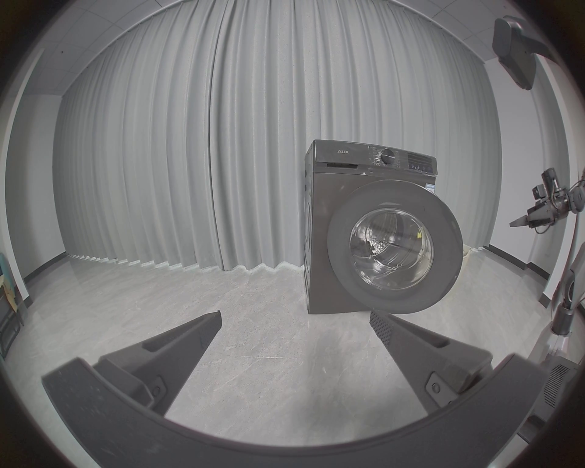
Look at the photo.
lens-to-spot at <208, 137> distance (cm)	89.6
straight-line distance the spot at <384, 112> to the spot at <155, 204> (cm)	194.6
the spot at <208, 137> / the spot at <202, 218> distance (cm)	59.1
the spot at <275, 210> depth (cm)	113.1
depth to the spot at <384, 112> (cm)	90.6
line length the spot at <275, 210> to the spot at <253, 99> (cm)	81.2
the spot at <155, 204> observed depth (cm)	102.7
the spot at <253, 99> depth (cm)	86.7
